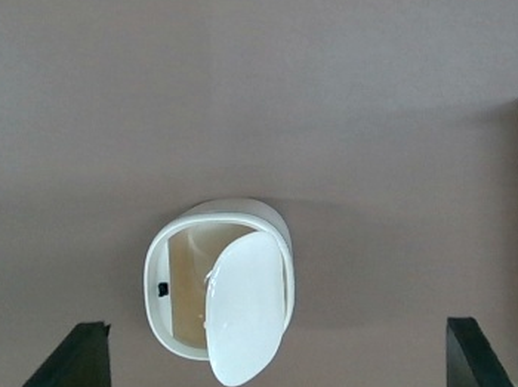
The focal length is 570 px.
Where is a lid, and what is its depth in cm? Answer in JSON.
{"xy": [244, 322], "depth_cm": 46.7}
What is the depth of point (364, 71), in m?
0.632
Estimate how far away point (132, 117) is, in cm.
63.1
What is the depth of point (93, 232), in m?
0.634
